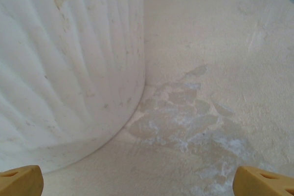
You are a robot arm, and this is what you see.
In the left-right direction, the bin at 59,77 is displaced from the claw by 0.04 metres to the left.
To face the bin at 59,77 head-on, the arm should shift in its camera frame up.
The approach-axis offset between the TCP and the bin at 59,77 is 0.02 metres.
